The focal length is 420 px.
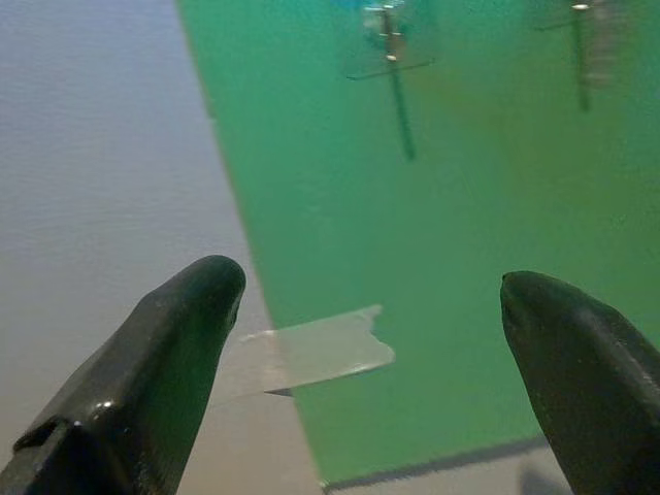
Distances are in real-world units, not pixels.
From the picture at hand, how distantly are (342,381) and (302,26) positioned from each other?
8.59 inches

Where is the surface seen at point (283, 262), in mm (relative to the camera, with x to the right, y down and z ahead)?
(-31, 10, 255)

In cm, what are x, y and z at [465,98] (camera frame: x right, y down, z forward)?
(7.1, -7.9, 22.4)

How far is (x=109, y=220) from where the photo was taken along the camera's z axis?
0.798 feet

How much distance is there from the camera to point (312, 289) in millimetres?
262

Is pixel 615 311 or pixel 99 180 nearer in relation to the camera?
pixel 615 311

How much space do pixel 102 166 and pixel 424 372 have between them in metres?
0.238

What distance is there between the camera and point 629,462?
2.43 inches

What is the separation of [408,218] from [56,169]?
200 mm

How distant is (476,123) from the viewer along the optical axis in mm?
229

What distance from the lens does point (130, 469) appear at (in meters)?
0.060

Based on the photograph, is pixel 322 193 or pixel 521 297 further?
pixel 322 193

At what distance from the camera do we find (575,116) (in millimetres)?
231

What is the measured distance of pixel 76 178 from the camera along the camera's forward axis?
0.233 m

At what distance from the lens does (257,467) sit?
315 mm

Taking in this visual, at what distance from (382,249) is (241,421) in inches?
6.34

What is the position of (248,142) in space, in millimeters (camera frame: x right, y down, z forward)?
(-47, -57, 230)

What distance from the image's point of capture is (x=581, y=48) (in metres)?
0.217

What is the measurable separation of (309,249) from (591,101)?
0.579ft

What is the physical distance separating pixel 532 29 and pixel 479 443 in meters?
0.281
